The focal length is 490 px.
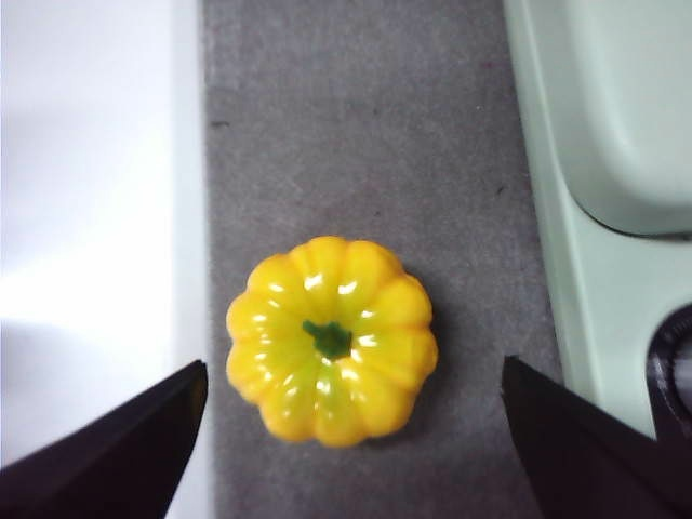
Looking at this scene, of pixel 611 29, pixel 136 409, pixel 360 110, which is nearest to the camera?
pixel 136 409

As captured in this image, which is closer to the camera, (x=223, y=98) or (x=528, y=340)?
(x=528, y=340)

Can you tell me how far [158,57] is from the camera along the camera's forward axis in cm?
25.0

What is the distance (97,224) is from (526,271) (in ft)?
0.66

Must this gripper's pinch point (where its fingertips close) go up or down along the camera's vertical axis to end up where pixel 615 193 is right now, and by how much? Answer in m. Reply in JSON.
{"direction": "up", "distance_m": 0.050}

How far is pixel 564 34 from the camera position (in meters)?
0.17

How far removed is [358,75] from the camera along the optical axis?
24.8 centimetres

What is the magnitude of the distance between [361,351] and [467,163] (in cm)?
11.5

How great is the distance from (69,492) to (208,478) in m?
0.15

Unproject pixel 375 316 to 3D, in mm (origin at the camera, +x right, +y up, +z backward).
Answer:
(8, -21, -174)

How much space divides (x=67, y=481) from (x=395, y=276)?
125 millimetres

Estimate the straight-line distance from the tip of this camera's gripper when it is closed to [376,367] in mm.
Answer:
48

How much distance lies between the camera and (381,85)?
0.809ft

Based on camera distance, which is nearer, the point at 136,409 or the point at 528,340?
the point at 136,409

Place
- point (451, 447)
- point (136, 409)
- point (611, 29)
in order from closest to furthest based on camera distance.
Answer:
point (136, 409)
point (611, 29)
point (451, 447)

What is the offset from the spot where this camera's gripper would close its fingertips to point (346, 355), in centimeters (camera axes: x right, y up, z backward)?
(-0.4, -0.5, -4.8)

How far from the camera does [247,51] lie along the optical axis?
0.25 metres

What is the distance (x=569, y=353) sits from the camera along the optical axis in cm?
17.7

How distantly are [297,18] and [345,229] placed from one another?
0.12 m

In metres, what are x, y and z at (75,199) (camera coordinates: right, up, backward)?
(-0.134, 0.028, -0.234)

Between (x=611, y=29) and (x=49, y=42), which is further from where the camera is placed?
(x=49, y=42)

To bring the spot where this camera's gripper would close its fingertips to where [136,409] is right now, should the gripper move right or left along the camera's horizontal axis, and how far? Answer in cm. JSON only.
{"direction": "left", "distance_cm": 4.3}

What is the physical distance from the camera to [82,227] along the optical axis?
231 millimetres

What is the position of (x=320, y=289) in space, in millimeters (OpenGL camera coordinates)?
(-12, -11, -175)

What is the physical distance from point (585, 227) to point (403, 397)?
0.09m

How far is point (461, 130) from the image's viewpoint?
241 mm

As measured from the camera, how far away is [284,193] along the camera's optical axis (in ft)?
0.77
